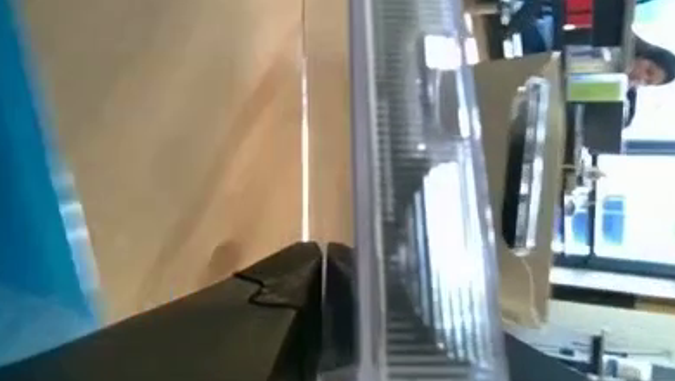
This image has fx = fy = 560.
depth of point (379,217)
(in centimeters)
6.5 centimeters.

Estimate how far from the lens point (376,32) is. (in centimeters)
7.3 centimeters.

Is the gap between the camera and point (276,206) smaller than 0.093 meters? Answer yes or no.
No.

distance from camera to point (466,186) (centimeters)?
6.8 centimeters.

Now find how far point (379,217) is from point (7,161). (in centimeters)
9.4 centimeters.

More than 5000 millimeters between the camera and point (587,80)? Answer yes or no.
No.

